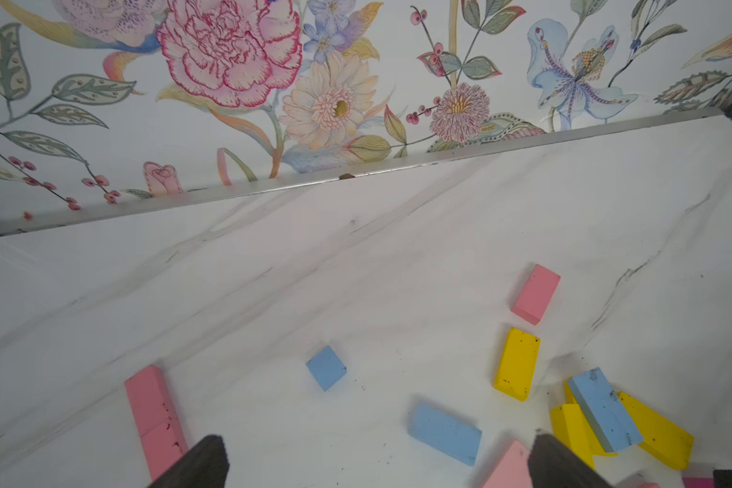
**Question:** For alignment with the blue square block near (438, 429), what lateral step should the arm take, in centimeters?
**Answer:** 5.3 centimeters to the right

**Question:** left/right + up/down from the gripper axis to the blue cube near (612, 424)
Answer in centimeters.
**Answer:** 19.6 centimeters to the right, 13.9 centimeters down

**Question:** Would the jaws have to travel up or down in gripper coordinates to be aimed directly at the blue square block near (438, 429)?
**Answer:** down

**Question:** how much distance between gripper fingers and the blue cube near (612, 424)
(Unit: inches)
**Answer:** 10.6 inches

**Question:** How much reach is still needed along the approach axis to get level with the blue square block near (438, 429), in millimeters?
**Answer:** 134 millimeters

